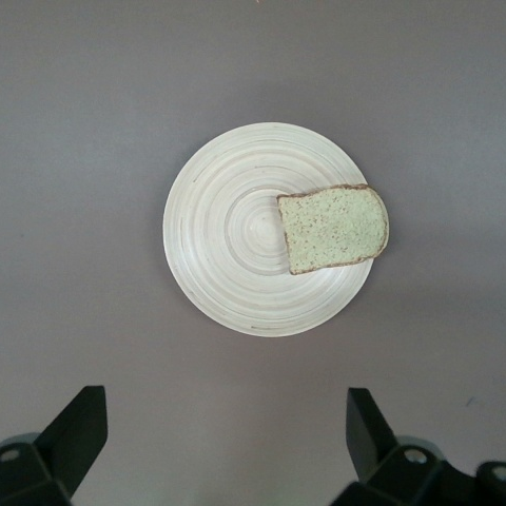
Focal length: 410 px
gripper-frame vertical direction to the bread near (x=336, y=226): up
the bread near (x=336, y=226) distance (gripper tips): 43.3 centimetres
